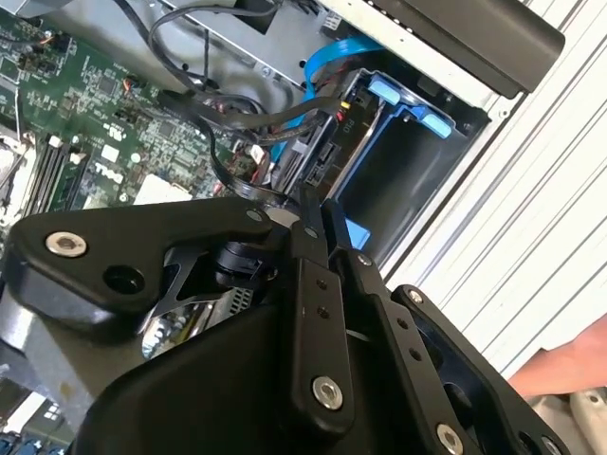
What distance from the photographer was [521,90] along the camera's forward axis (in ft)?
0.581

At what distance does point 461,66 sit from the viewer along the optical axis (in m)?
0.175

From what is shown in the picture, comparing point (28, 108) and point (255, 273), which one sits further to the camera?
point (28, 108)

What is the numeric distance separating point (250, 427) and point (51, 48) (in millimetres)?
365

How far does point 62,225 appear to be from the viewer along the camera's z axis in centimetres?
7.4

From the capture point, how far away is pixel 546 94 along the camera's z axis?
12.92 inches

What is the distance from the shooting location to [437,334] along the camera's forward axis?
10.6cm

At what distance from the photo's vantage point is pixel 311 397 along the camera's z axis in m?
0.063

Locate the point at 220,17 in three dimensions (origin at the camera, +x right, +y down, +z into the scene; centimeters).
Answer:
(-5.0, -12.9, 23.0)

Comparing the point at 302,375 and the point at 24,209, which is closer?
the point at 302,375

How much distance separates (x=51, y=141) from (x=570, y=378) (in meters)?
0.724

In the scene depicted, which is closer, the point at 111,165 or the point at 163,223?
the point at 163,223

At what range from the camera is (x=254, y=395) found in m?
0.067

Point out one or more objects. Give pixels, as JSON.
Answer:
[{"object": "black cable connector", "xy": [301, 170]}]

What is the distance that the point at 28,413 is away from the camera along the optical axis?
0.323 meters

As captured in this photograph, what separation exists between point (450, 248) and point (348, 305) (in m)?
0.304

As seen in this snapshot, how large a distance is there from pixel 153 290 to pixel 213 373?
0.020 metres

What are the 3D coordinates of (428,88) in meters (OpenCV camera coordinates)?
(0.063, -0.068, 0.186)
